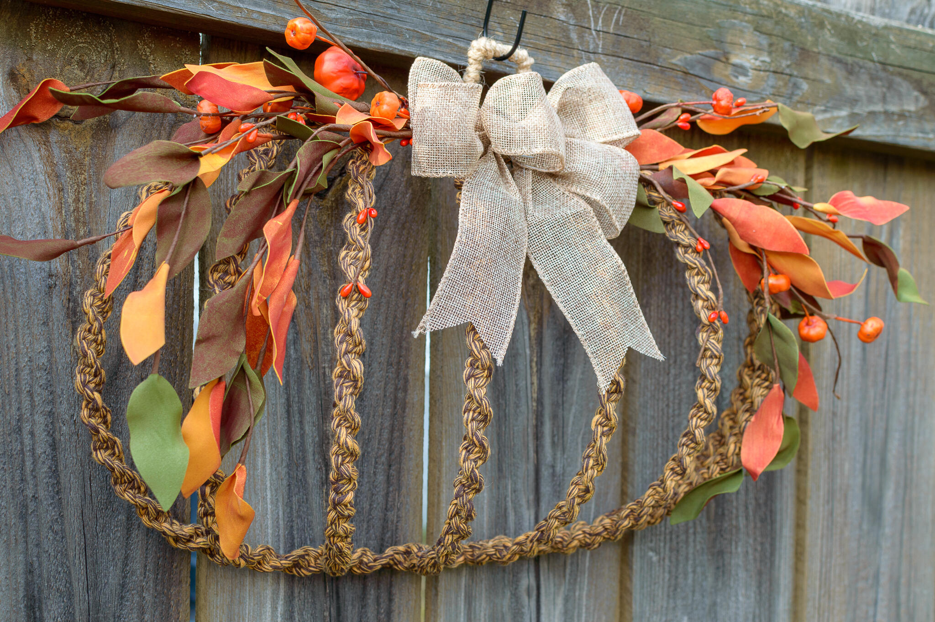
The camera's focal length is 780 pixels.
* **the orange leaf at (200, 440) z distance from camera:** 483 mm
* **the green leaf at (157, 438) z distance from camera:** 476 mm
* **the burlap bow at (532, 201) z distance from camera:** 567 mm
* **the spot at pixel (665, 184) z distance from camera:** 608 mm
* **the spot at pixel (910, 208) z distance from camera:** 850 mm
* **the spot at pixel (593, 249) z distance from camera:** 561 mm
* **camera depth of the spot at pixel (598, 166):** 561 mm
